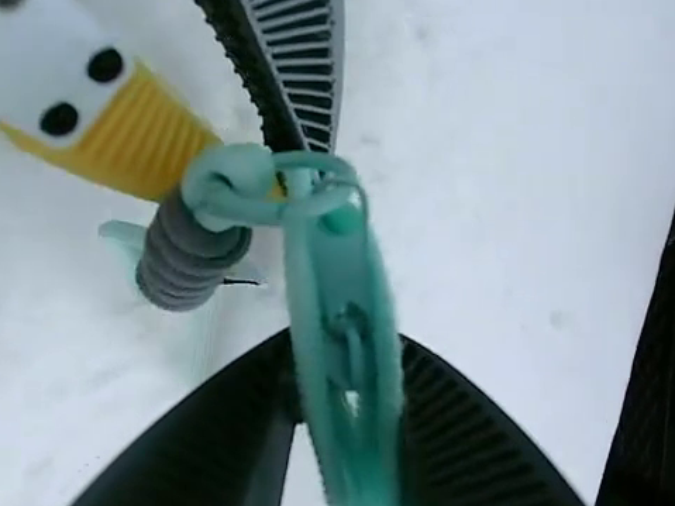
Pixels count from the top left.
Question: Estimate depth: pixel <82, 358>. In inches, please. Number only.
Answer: 11.6

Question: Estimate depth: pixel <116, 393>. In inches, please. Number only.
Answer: 12.1

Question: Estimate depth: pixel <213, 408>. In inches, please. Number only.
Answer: 4.3

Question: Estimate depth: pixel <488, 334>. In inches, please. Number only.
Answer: 17.1

